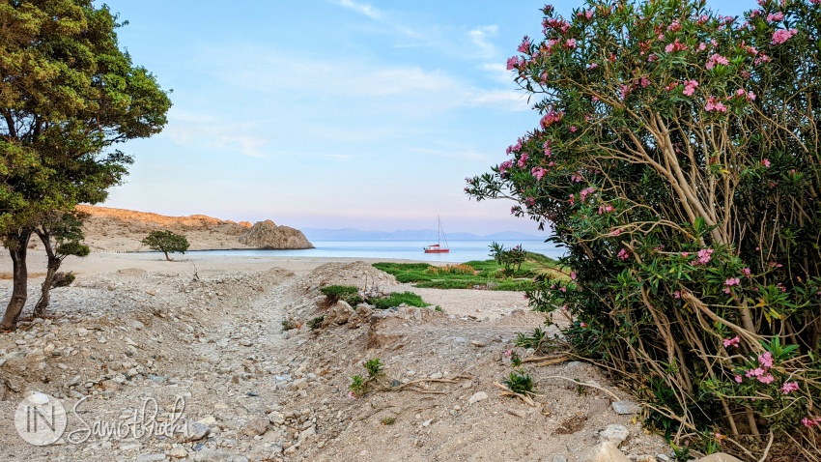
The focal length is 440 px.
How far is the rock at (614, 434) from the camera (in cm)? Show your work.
Edge pixels: (599, 434), (629, 434)
Actual span ≈ 27.6 cm
Span in the image = 629 - 599 = 30 px
Distance from the camera = focal length × actual span / span in the image = 440 × 27.6 / 30 = 404.8 cm
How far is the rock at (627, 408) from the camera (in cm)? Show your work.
Edge pixels: (612, 407), (639, 407)
Actual span ≈ 26.5 cm
Span in the image = 639 - 612 = 27 px
Distance from the camera = focal length × actual span / span in the image = 440 × 26.5 / 27 = 431.9 cm
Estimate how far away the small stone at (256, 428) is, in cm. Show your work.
Edge pixels: (243, 429), (270, 425)
Actual span ≈ 37.1 cm
Span in the image = √((270 - 243)² + (429 - 425)²) = 27 px
Distance from the camera = focal length × actual span / span in the image = 440 × 37.1 / 27 = 604.6 cm
